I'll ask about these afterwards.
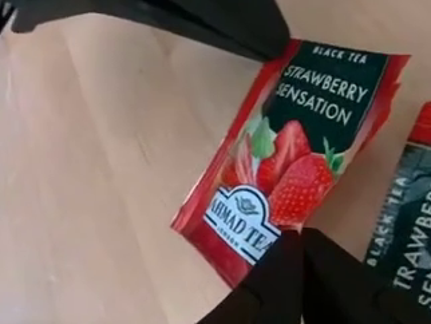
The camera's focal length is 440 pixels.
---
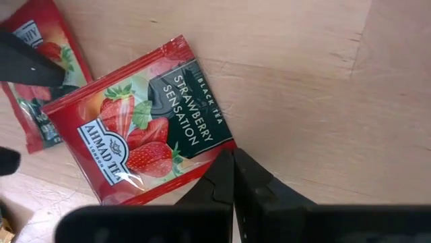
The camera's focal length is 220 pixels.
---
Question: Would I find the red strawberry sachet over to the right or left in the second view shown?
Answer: Left.

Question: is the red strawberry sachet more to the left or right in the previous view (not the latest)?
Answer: Right.

